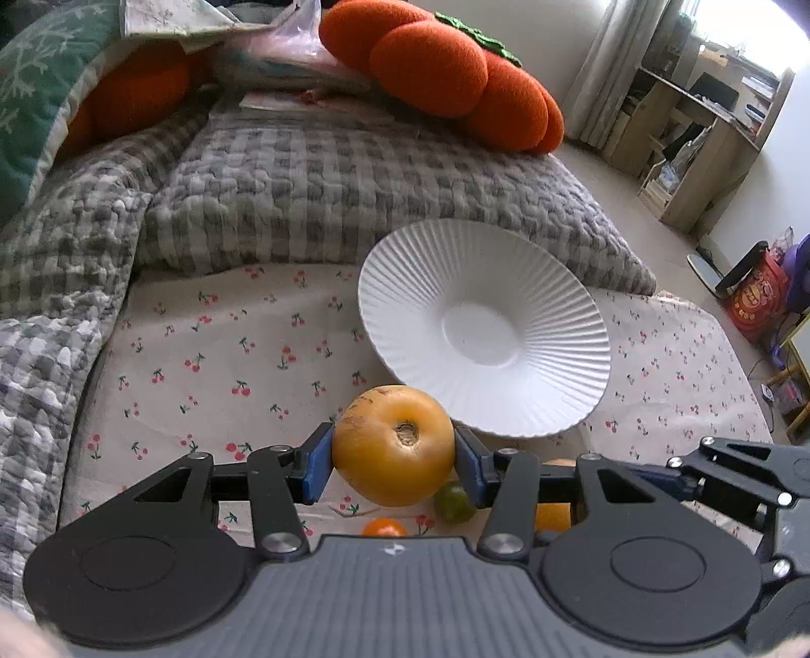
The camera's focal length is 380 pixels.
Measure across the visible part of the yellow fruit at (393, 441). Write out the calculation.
Actual size ≈ 4.6 cm
Edge pixels: (393, 385), (393, 506)
Apparent size = 506 − 385 = 121 px
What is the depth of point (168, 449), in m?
0.213
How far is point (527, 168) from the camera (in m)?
0.403
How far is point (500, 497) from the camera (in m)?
0.076
